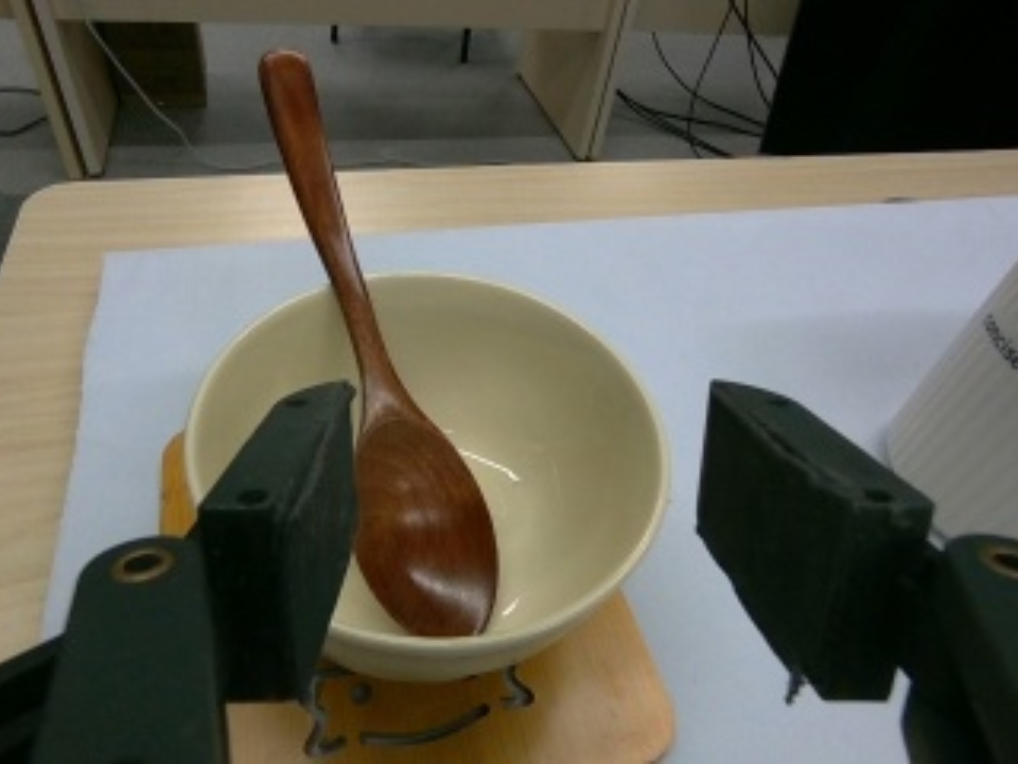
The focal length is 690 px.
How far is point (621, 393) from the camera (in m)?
0.197
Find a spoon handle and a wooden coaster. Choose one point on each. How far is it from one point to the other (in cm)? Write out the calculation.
Spoon handle: pixel (284, 68), depth: about 20.6 cm
Wooden coaster: pixel (574, 708), depth: about 19.3 cm
Offset across the image: about 20.5 cm
Depth offset = 20.6 - 19.3 = 1.3 cm
Total distance = sqrt(offset across the image^2 + depth offset^2) = sqrt(20.5^2 + 1.3^2) = 20.5 cm
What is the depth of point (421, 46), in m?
2.234
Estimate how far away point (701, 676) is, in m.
0.208
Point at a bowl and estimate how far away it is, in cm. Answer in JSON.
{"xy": [532, 396], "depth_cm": 22.3}
